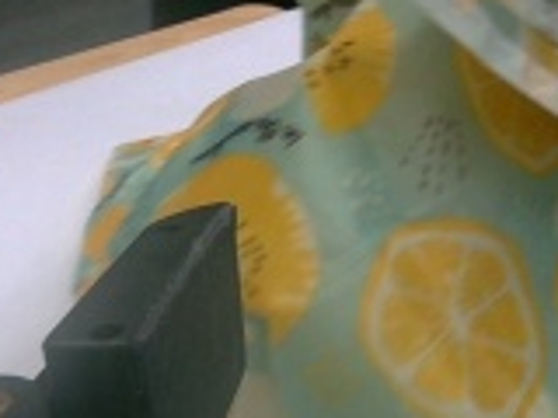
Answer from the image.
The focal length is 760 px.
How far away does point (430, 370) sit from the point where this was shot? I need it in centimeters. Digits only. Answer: 16.5
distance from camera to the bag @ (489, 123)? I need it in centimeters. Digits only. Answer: 17.3
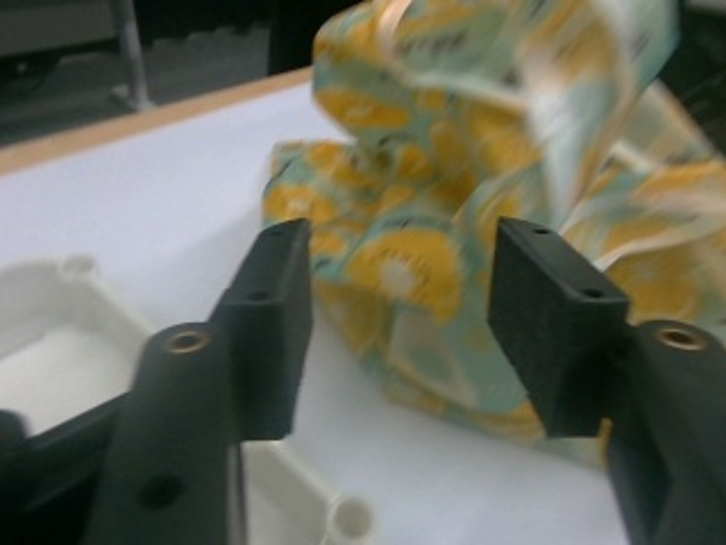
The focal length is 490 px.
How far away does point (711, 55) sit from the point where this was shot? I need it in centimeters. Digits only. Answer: 28.3
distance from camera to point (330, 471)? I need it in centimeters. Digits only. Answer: 20.7
